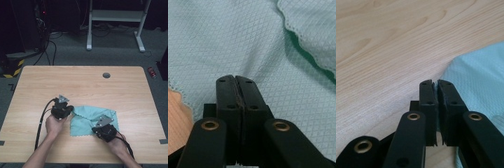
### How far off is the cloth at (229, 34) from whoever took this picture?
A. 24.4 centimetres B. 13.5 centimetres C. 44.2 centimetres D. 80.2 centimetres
B

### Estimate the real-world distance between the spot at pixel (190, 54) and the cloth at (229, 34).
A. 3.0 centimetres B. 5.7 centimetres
A

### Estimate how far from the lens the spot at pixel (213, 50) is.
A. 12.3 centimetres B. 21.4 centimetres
A

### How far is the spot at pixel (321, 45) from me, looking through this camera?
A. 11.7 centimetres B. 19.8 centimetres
A

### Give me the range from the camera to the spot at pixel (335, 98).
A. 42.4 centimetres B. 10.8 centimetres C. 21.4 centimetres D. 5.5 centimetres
B

